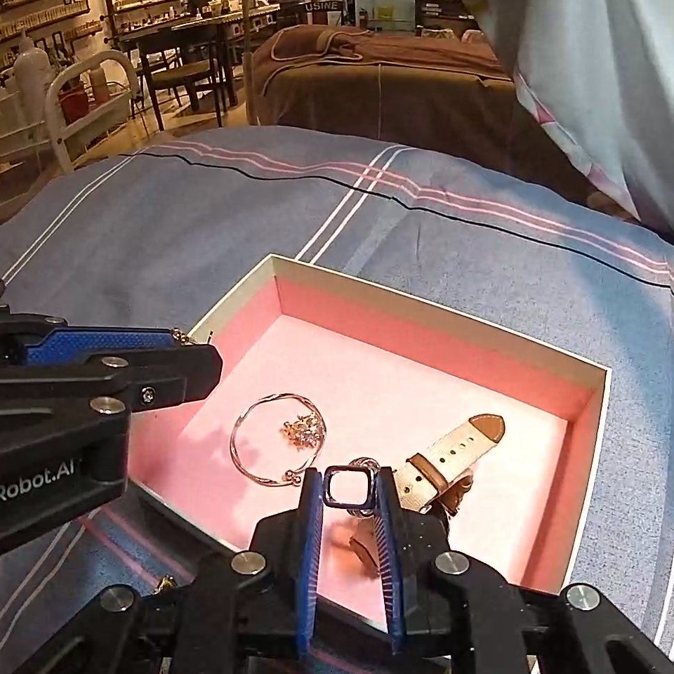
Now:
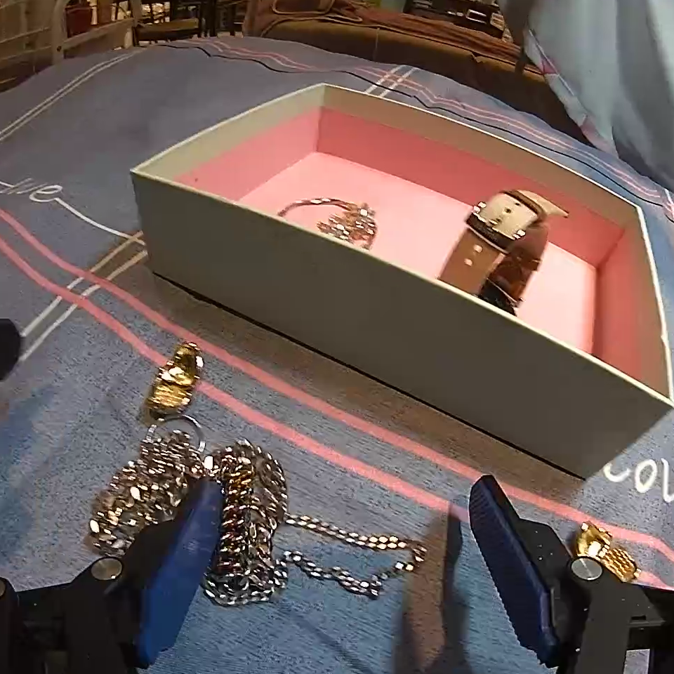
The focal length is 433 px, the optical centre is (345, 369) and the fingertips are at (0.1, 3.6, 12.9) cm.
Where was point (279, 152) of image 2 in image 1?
[241, 335]
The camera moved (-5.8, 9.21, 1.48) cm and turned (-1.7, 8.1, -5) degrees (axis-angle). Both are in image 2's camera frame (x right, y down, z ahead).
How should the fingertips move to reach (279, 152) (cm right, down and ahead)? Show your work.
Match in image 1: (241, 335)
Lens distortion: too large to triangulate
Depth ≈ 21.9 cm
Right of the camera ≈ -3.7 cm
Down from the camera ≈ -12.1 cm
From the fingertips = (right, down, depth) − fingertips = (-3.7, -12.1, 21.9) − (0.1, 3.6, 12.9) = (-3.8, -15.7, 9.0) cm
Between the fingers? no
